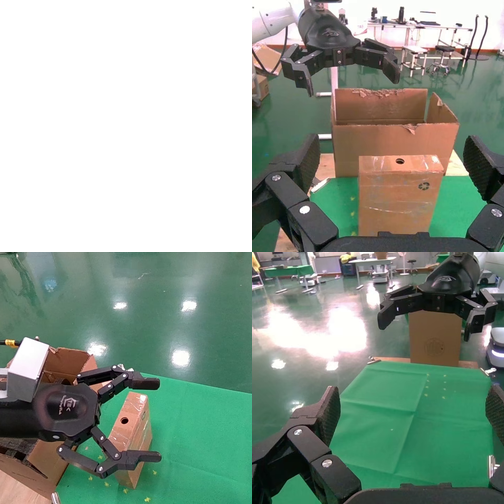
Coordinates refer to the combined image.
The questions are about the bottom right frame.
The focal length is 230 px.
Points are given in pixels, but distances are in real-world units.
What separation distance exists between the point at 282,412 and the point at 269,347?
1.563m

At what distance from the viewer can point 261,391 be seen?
2.517m

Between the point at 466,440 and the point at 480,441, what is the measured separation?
0.152ft

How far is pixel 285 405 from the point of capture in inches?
90.54

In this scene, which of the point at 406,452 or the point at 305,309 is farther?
the point at 305,309

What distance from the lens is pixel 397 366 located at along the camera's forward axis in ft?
3.758

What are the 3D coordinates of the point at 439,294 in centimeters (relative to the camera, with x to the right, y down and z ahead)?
(8.7, -11.7, 31.5)

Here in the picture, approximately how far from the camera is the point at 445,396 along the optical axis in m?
0.907

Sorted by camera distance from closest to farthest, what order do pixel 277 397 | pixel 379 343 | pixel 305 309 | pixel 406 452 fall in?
pixel 406 452 < pixel 277 397 < pixel 379 343 < pixel 305 309

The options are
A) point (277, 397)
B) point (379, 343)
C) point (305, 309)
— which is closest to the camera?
point (277, 397)

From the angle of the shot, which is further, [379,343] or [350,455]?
[379,343]

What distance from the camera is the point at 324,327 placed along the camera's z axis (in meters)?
3.943

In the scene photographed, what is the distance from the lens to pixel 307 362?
2.990m

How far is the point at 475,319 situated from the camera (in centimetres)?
24.8

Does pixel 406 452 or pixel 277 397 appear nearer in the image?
pixel 406 452

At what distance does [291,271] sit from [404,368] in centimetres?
631.2

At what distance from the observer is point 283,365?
293.9 centimetres

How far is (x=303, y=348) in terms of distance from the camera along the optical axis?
10.898ft

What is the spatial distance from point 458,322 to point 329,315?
322.5 centimetres

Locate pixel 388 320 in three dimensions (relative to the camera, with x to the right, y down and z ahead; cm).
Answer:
(1.4, -7.7, 30.7)

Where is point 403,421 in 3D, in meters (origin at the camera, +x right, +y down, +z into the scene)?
(0.092, 0.156, 0.804)

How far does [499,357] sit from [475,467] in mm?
1881

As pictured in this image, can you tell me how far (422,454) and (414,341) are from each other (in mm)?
1313
